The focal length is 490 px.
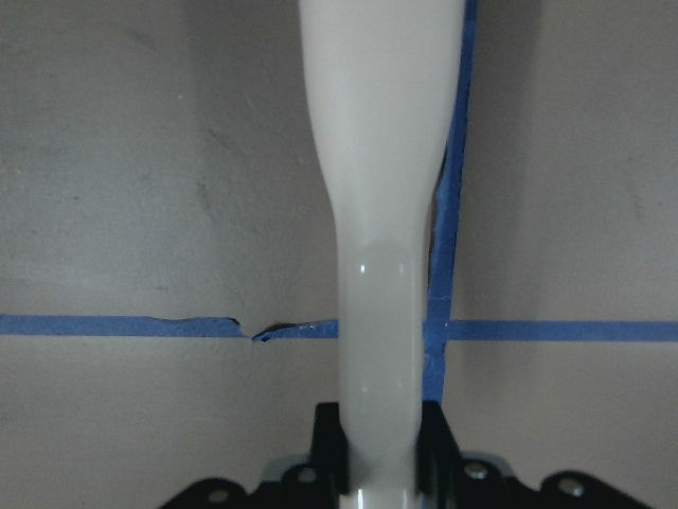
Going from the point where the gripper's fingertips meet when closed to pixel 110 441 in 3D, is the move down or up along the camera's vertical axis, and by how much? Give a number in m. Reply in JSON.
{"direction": "down", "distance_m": 0.033}

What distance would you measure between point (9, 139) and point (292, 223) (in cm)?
10.9

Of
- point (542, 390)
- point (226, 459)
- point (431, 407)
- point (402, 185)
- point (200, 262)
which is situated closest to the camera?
point (402, 185)

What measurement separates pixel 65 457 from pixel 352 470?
184 mm

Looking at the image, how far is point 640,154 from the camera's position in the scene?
0.176 metres

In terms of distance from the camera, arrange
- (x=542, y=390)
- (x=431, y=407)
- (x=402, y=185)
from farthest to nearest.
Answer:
(x=542, y=390)
(x=431, y=407)
(x=402, y=185)

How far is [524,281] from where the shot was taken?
7.76 inches

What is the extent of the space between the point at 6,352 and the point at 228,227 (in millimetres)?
122

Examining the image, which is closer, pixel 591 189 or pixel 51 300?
pixel 591 189

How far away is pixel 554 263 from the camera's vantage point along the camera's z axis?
19.4cm

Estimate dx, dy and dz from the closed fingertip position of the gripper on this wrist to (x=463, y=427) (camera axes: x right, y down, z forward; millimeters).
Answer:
(44, 22, 68)

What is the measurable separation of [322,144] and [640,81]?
0.384 feet

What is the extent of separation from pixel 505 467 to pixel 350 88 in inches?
7.50

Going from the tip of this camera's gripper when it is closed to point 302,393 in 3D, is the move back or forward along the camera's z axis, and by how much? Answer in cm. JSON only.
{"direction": "forward", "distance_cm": 6.4}

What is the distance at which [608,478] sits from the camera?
23.9 cm

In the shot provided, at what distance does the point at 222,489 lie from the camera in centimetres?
10.3

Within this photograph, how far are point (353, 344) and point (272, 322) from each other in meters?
0.085

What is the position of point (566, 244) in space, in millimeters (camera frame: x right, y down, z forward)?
(86, -3, 190)

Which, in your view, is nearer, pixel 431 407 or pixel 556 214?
pixel 431 407

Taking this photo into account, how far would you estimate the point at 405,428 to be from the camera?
0.133 m

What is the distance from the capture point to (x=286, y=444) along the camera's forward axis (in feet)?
0.773

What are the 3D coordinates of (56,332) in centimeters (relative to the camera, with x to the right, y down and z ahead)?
(-12.6, 3.6, 21.3)

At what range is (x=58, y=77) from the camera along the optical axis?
17.1cm

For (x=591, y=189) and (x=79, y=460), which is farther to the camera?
(x=79, y=460)

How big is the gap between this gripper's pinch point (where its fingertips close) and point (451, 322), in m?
0.064

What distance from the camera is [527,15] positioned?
159mm

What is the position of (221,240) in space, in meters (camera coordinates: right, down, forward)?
(-0.049, -0.004, 0.194)
